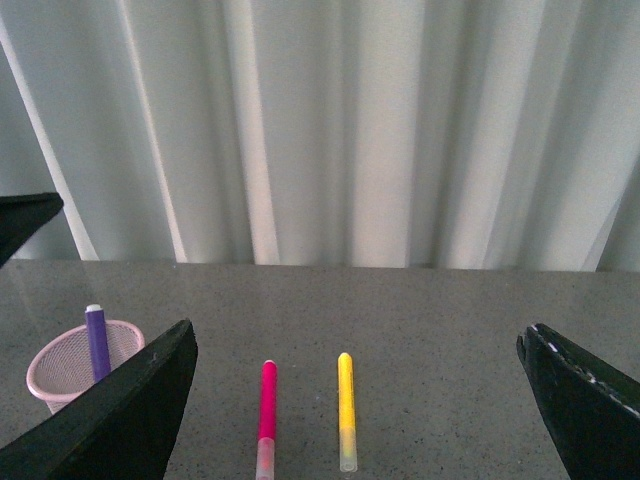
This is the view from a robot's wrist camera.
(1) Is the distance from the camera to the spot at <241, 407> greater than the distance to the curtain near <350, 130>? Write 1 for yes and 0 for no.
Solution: 0
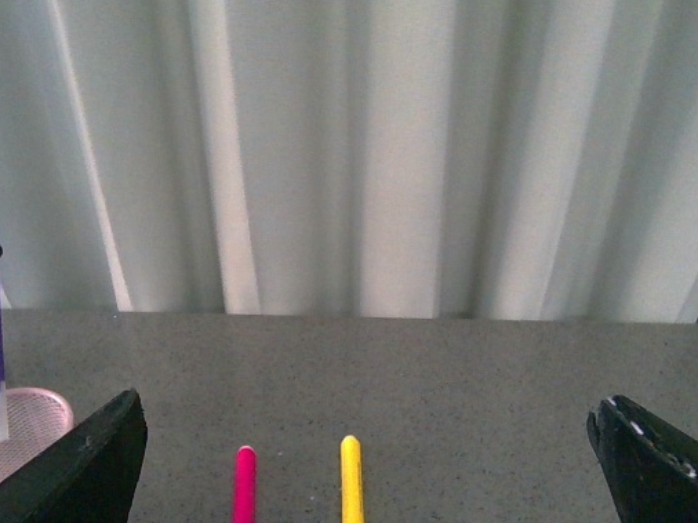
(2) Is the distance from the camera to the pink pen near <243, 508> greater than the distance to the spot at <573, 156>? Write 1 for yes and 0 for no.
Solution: 0
